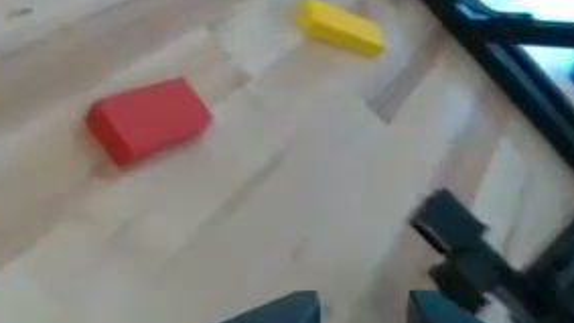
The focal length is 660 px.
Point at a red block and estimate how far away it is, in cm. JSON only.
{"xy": [155, 116], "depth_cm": 32.6}
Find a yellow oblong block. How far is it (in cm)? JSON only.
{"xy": [333, 27], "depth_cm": 48.3}
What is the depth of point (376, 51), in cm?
51.9
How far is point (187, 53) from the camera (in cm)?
38.8
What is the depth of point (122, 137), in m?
0.308
